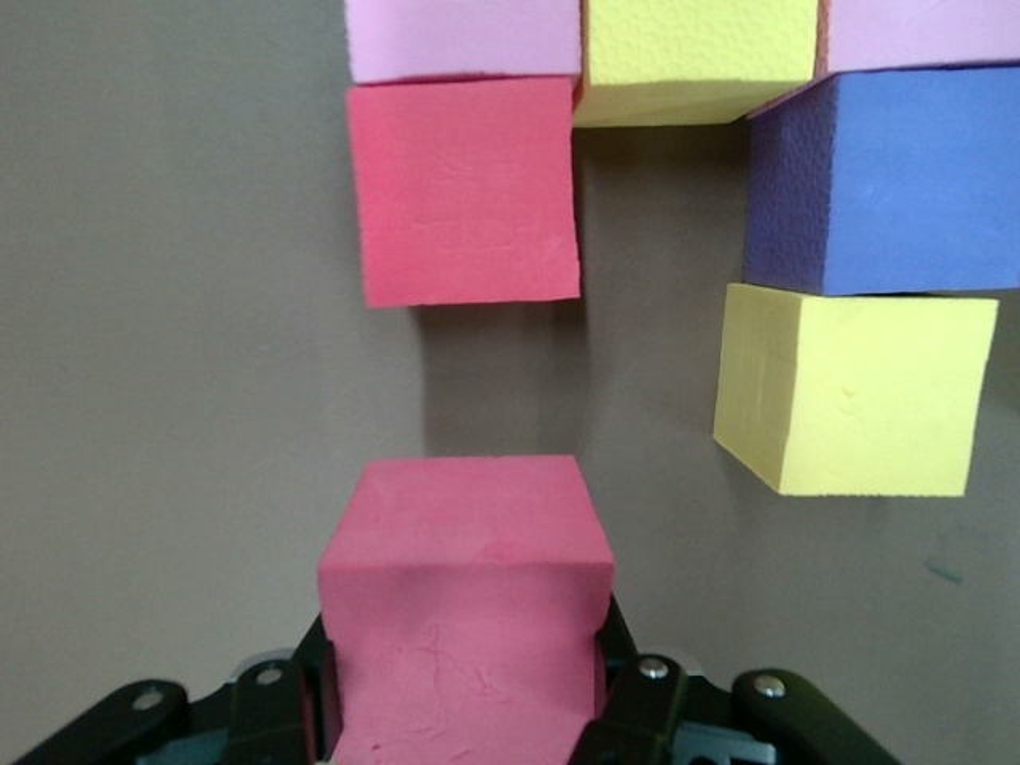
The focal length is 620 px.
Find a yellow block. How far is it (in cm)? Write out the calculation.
Position in the image: (666, 62)
Edges: (585, 63), (813, 63)
Span in the image = 813 - 585 = 228 px
Actual span ≈ 6.1 cm
Depth = focal length * actual span / span in the image = 620 * 6.1 / 228 = 16.6 cm
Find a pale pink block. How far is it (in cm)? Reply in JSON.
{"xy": [866, 32], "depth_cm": 16.3}
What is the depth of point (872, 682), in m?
0.282
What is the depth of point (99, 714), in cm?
10.1
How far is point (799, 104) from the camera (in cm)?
18.8
